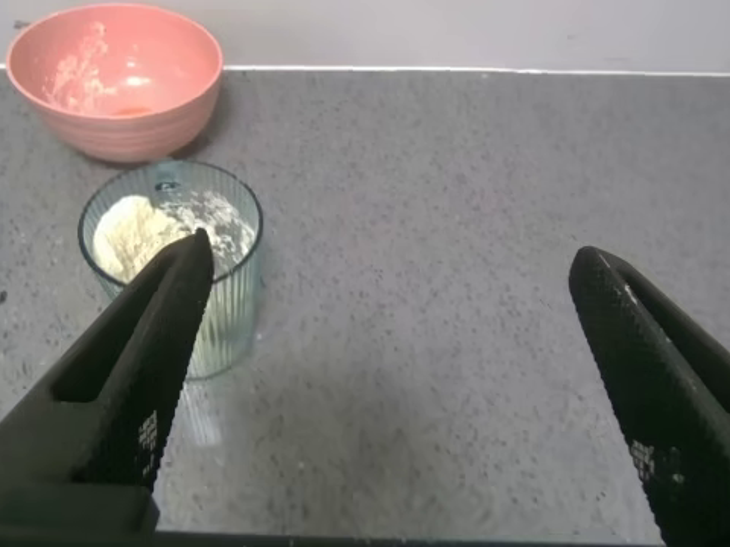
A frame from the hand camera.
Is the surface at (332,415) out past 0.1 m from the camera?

yes

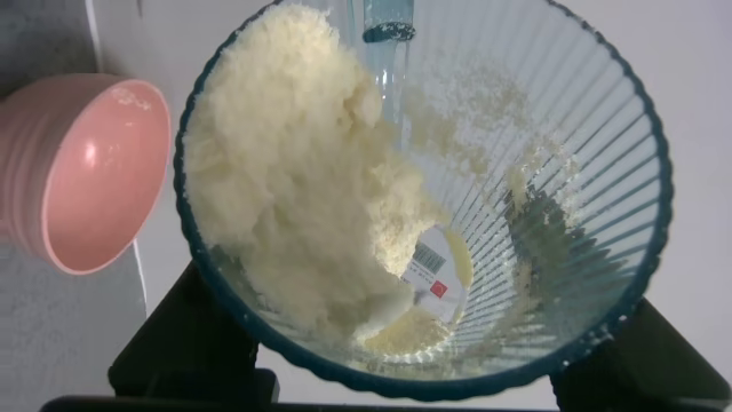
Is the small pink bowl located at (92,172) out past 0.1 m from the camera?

yes

